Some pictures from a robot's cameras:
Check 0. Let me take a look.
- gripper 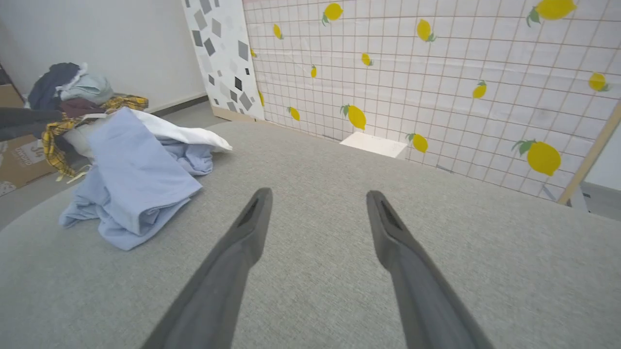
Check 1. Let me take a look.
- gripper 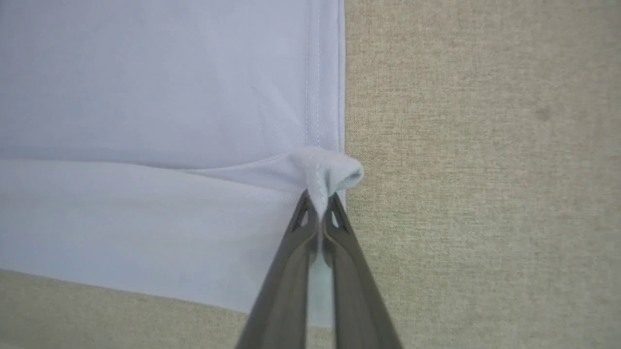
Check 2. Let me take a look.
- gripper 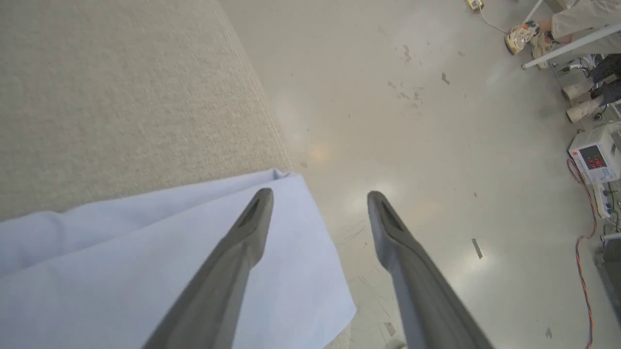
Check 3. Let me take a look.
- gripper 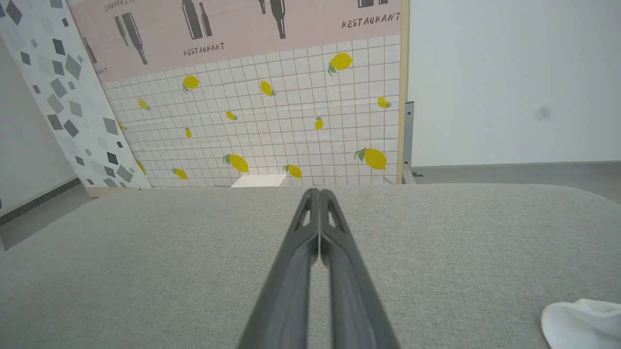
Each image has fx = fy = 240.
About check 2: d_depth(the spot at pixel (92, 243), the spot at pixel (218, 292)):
8.5 cm.
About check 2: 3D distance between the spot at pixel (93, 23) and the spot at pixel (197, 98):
10.2 cm.
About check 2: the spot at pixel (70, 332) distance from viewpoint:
13.0 cm.
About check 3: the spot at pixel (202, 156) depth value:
109.6 cm.
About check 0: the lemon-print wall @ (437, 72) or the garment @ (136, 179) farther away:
The lemon-print wall.
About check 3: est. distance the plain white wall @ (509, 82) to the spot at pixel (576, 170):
49.4 cm.
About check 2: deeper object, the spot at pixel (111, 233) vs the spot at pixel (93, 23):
The spot at pixel (93, 23).
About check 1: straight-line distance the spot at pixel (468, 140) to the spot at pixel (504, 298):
8.6 cm.
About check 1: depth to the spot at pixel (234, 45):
14.1 cm.
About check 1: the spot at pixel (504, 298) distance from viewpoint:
12.2 cm.
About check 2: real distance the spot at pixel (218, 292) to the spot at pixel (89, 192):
15.4 cm.
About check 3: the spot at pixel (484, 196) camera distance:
36.1 cm.
